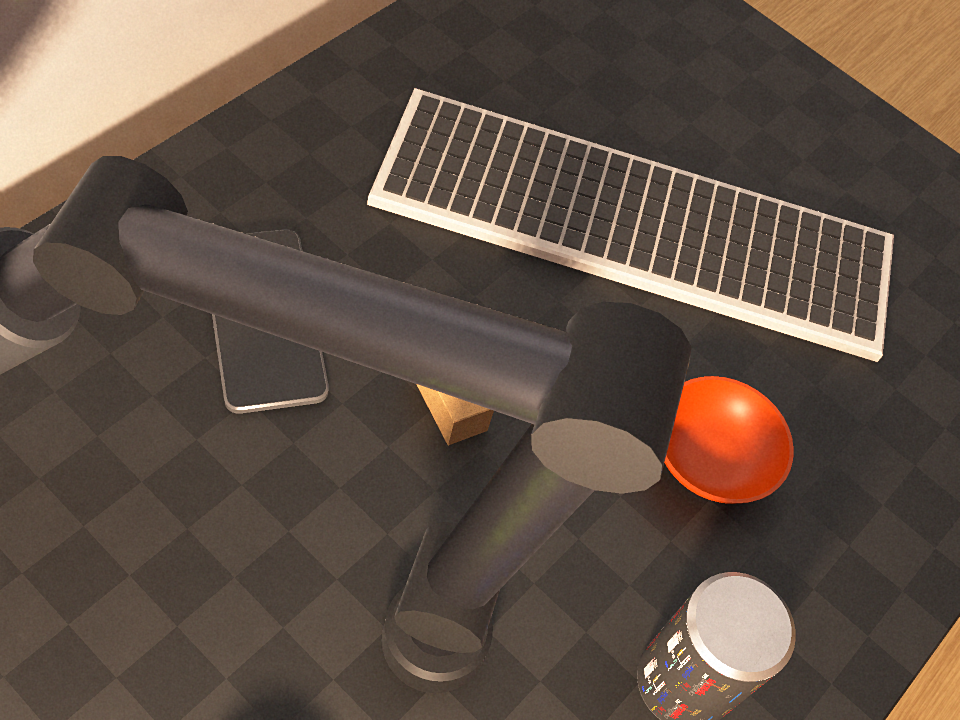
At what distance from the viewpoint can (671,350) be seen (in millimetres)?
464

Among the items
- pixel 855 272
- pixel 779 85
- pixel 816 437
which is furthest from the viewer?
pixel 779 85

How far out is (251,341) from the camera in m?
0.865

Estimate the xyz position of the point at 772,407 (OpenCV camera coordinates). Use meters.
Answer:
(0.219, 0.036, 0.874)

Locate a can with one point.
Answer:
(716, 649)

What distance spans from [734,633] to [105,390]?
0.466 m

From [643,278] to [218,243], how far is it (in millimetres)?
480

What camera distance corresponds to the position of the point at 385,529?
2.665ft

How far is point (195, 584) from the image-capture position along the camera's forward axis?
77.3 centimetres

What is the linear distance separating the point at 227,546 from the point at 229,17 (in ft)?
1.614

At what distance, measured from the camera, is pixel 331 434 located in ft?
2.770

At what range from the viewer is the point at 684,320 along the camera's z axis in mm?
943

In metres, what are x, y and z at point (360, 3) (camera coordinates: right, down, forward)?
(-0.120, -0.357, 1.168)

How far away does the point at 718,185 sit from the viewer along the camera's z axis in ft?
3.286

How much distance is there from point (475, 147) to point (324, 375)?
253 millimetres

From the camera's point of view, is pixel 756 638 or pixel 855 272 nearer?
pixel 756 638

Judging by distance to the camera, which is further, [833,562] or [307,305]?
[833,562]

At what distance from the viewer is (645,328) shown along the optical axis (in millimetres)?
462
